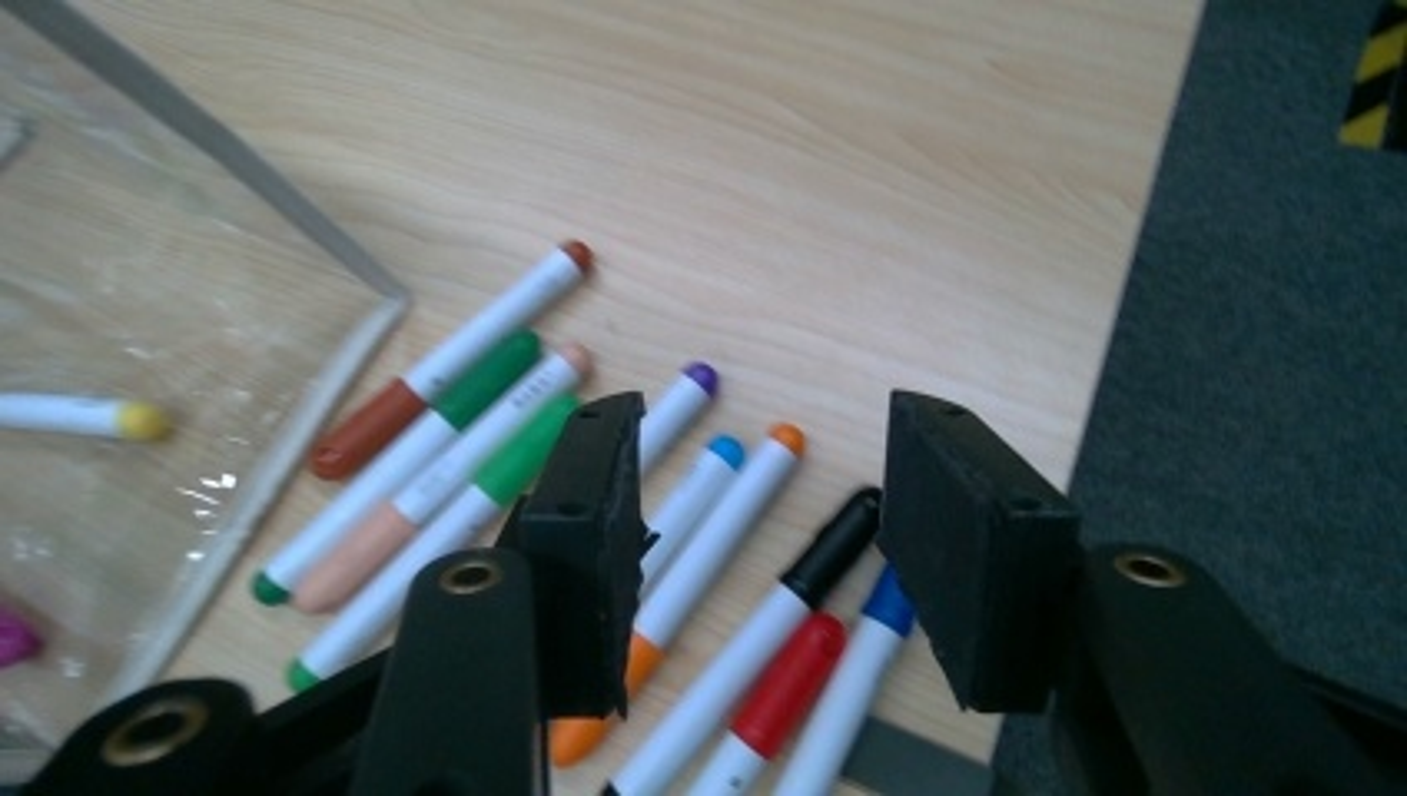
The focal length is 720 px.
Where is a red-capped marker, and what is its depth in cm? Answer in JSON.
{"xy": [774, 708], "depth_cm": 22.3}
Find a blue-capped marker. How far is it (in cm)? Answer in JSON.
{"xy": [881, 628], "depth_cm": 23.1}
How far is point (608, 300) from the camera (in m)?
0.296
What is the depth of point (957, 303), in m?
0.284
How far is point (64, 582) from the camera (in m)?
0.268
